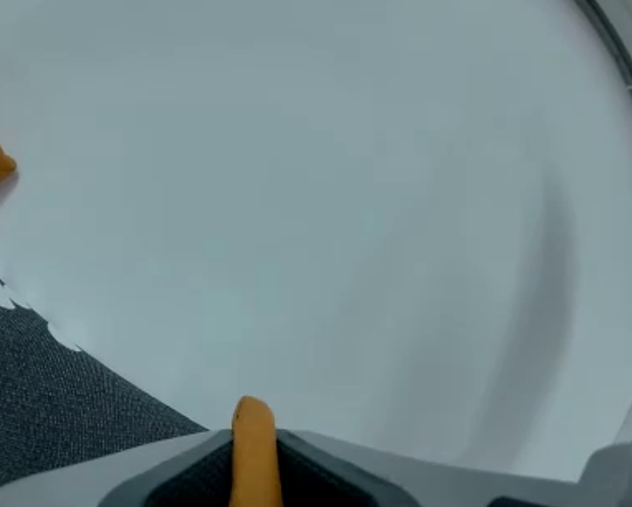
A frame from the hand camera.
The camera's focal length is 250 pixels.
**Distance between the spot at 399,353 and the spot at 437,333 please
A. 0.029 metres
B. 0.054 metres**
B

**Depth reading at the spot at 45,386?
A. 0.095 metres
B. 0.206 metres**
A

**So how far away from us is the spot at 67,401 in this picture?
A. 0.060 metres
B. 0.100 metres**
B

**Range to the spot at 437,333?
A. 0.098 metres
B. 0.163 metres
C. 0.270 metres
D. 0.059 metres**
C

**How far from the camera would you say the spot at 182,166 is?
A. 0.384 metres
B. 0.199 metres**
B

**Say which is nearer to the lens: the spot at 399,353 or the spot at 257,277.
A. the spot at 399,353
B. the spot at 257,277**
B

